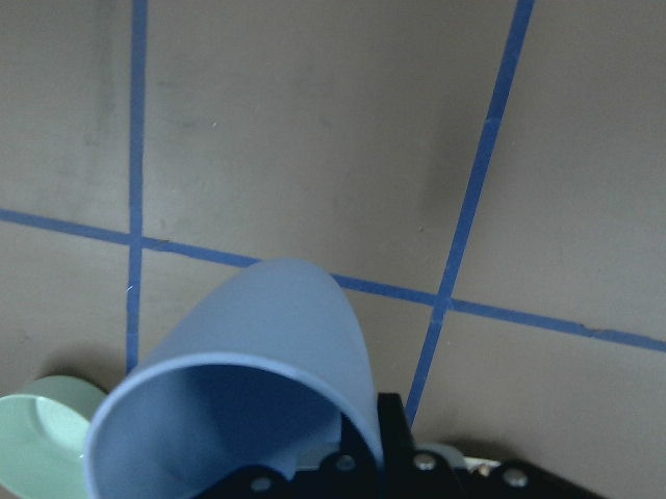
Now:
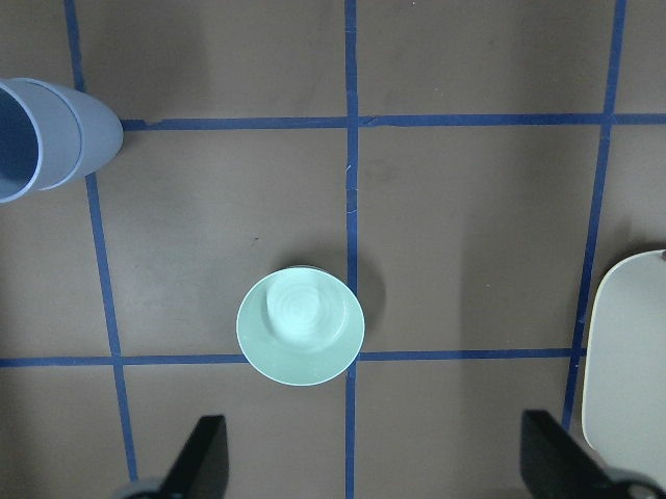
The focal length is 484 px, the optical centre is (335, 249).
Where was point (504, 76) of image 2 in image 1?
[320, 229]
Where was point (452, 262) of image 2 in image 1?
hidden
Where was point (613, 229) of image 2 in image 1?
[433, 417]
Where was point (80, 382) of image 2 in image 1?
out of view
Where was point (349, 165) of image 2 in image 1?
[130, 286]
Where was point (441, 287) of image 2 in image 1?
hidden
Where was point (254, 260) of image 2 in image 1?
[23, 358]
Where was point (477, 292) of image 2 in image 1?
hidden
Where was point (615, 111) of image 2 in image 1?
[453, 296]
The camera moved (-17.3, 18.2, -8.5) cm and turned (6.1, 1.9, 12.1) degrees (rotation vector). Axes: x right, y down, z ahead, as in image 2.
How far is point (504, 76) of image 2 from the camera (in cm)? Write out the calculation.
Same point in image 1: (320, 229)
Lens distortion: small
With the camera's turn undone = (320, 229) rotated by (-6.1, -1.9, -12.1) degrees = (306, 286)
Shift in y = 286 - 76 = 210 px
Pixels from centre = 286 - 249 = 37 px
Depth = (focal length * move down - pixels from centre * move ahead) / shift = (484 * 18.2 - 37 * (-8.5)) / 210 = (8808.8 - (-314.5)) / 210 = 9123.3 / 210 = 43.4 cm
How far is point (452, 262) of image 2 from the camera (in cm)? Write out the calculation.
Same point in image 1: hidden, so can't triangulate
Estimated depth ~ 48.0 cm
